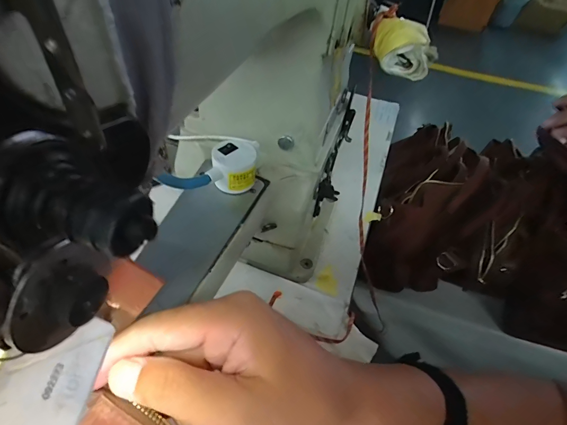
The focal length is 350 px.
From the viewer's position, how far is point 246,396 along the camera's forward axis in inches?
6.32

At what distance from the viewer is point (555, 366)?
62.1cm

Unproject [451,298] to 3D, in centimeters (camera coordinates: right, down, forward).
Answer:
(31.6, 16.1, 65.8)

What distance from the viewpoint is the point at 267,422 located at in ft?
0.521

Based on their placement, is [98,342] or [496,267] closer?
[98,342]

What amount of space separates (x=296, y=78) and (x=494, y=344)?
0.632 meters

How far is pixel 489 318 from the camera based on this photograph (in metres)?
0.632

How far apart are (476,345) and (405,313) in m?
0.143

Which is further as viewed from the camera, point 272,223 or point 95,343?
point 272,223

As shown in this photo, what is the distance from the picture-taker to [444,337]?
0.679 m

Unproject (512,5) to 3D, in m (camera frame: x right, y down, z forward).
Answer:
(1.343, -1.216, 2.045)

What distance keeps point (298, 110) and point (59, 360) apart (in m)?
0.248

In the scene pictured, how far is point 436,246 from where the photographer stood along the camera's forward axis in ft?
1.822

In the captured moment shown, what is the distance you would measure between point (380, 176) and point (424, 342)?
1.237 ft

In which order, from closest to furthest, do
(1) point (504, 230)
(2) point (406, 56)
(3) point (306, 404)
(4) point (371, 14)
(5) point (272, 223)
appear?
(3) point (306, 404) → (2) point (406, 56) → (4) point (371, 14) → (5) point (272, 223) → (1) point (504, 230)

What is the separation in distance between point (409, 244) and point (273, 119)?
1.129 feet

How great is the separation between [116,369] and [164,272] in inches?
3.06

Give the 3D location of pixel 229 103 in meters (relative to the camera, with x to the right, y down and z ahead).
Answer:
(-0.049, -0.098, 0.313)

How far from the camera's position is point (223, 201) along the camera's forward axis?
0.295m

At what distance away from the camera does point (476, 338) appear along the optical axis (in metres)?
0.654

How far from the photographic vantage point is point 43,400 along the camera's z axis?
86mm

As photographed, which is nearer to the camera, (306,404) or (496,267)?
(306,404)

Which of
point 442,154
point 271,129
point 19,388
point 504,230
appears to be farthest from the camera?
point 442,154
